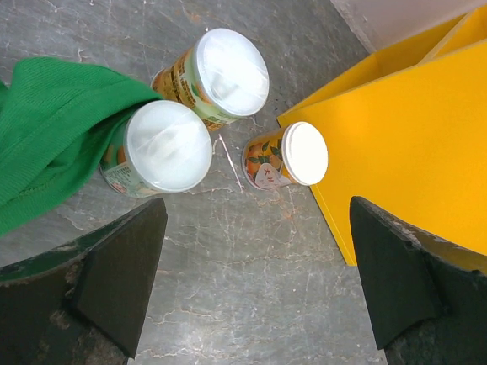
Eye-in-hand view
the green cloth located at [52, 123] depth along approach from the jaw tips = 7.4 cm
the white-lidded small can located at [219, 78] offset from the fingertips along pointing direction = 13.6 cm
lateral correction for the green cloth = left
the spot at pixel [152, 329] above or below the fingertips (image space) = below
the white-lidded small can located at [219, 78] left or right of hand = left
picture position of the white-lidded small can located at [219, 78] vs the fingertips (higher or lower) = higher
